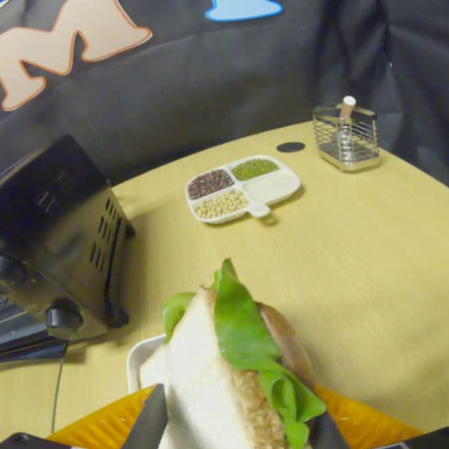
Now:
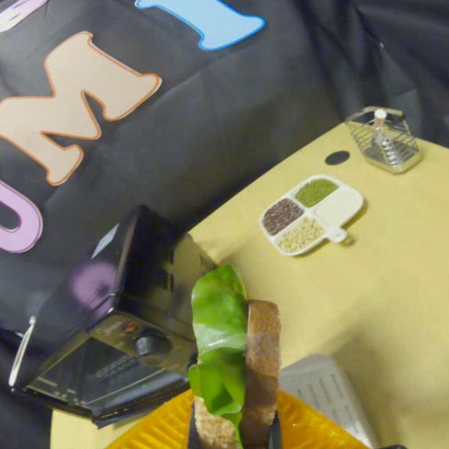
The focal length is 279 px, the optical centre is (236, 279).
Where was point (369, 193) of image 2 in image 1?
[309, 182]
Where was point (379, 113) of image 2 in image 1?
[348, 100]
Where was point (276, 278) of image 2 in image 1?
[182, 241]
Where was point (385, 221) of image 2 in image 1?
[317, 210]
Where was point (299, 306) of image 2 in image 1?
[196, 272]
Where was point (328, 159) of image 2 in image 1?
[281, 146]
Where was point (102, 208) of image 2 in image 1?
[39, 142]
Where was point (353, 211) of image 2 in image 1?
[285, 193]
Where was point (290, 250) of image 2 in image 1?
[205, 216]
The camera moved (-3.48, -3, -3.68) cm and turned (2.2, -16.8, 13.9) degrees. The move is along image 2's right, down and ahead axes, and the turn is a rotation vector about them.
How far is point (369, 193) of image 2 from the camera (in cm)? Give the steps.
Match in image 1: (309, 182)
Lens distortion: too large to triangulate
Depth by eye ~ 36.2 cm
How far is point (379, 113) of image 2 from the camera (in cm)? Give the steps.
Match in image 1: (348, 100)
Lens distortion: too large to triangulate
Depth by eye ~ 27.2 cm
